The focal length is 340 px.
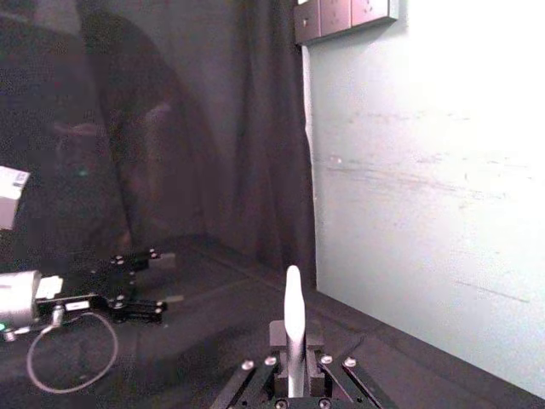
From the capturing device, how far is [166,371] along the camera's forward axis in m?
0.417

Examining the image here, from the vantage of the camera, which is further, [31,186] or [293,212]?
[293,212]

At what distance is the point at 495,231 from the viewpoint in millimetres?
624

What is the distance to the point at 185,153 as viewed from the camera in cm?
86.6

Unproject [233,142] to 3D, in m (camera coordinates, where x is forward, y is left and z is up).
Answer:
(0.892, 0.101, 0.166)

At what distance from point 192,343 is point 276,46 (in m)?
0.723

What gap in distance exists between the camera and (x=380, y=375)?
390mm

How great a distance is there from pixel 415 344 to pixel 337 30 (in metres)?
0.660

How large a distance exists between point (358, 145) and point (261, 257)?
424 mm

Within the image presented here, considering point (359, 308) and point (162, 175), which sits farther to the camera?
point (359, 308)

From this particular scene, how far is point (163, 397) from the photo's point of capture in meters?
0.377

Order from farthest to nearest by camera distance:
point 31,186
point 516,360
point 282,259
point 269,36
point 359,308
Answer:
1. point 282,259
2. point 359,308
3. point 269,36
4. point 31,186
5. point 516,360

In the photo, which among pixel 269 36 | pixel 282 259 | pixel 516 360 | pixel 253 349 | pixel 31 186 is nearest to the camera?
pixel 253 349

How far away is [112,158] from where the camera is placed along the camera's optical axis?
787 millimetres

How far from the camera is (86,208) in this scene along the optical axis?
780 millimetres

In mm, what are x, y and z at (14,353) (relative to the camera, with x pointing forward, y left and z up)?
(458, 354, -204)

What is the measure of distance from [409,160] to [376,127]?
0.358 feet

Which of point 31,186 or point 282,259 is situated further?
point 282,259

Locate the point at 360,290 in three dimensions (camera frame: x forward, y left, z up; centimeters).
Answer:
(90.8, -24.0, -23.2)

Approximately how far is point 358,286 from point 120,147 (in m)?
0.703

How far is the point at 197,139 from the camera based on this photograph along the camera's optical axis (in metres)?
0.867

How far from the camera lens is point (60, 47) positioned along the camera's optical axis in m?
0.680

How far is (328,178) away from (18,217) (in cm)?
73.5
